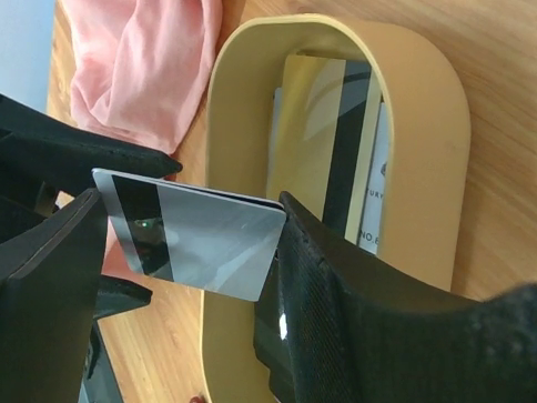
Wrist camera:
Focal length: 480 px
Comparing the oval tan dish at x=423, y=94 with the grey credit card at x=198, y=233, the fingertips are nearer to the grey credit card.
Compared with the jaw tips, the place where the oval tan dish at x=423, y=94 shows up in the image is higher.
